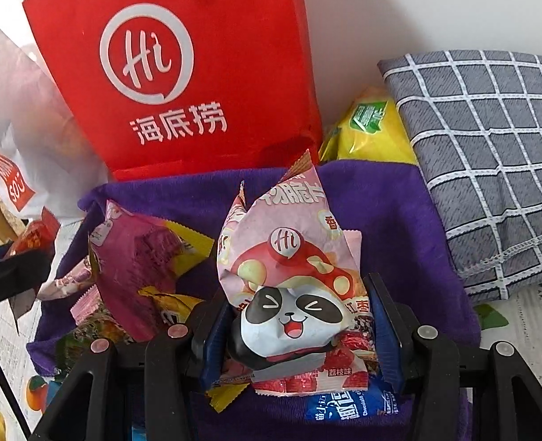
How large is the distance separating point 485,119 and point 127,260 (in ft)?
1.008

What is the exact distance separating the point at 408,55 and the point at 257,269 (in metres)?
0.245

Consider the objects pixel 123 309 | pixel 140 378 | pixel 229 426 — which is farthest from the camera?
pixel 123 309

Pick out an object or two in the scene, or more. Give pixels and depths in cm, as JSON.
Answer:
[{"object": "yellow packet", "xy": [368, 132], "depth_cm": 21.1}, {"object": "folded grey checked cloth", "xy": [515, 154], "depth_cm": 15.9}, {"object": "pink panda snack packet", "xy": [292, 275], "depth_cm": 8.7}]

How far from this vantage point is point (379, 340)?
8.2cm

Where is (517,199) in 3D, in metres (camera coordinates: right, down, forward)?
(0.186, -0.014, 0.145)

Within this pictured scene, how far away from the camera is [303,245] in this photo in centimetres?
9.2

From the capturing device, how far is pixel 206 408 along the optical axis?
14.5cm

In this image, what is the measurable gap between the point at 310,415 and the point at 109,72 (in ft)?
0.882

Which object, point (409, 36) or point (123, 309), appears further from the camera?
point (409, 36)

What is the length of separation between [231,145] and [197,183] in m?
0.053

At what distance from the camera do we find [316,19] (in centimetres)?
22.2

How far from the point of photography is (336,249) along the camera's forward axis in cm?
9.8

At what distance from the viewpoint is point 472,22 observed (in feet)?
0.585

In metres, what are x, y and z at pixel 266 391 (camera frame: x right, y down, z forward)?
(-0.005, 0.090, 0.125)

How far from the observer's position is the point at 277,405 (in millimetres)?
140

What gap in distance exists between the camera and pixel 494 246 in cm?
13.3

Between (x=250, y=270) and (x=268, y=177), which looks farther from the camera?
(x=268, y=177)
